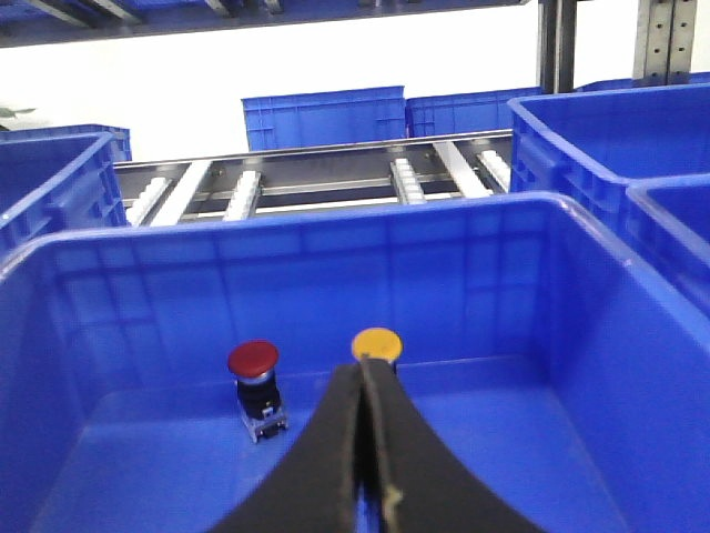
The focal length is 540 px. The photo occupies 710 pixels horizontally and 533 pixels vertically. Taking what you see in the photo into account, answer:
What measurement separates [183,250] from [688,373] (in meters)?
0.345

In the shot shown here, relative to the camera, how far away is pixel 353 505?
68 mm

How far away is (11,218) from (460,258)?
1.253 ft

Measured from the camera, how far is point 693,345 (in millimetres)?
271

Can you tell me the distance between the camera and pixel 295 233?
424mm

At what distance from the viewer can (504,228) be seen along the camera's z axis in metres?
0.431

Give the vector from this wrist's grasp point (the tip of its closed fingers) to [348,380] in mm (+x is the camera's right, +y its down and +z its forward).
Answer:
(-3, -8, -14)

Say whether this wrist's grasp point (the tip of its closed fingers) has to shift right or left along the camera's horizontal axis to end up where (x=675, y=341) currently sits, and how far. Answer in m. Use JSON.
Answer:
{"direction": "right", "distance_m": 0.164}

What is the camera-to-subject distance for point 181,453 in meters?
0.424

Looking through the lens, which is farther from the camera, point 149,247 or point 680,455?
point 149,247

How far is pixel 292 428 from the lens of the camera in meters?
0.439

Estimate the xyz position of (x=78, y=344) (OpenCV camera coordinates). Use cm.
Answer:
(-23.1, 7.4, 45.0)

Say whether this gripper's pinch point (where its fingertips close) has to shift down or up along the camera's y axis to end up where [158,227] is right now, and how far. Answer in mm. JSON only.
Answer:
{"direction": "up", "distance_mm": 54}

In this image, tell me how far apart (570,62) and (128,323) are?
5.212 ft

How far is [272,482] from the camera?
7.3cm

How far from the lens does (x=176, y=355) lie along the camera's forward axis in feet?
1.560

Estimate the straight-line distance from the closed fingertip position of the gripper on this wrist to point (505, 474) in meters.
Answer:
0.313

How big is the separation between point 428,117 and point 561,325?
1.269 metres

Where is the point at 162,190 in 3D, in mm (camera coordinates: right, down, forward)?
(-353, -116, 979)

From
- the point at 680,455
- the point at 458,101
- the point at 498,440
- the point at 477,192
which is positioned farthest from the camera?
the point at 458,101

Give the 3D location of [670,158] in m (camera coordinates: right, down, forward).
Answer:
(0.412, -0.128, 0.726)

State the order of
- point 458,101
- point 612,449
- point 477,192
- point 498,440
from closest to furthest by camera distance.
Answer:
point 612,449 → point 498,440 → point 477,192 → point 458,101

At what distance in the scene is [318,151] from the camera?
1027 mm

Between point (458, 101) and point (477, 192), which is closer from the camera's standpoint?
point (477, 192)

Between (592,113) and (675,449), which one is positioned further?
(592,113)

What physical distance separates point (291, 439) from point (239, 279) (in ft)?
0.437

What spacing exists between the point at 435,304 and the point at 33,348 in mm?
308
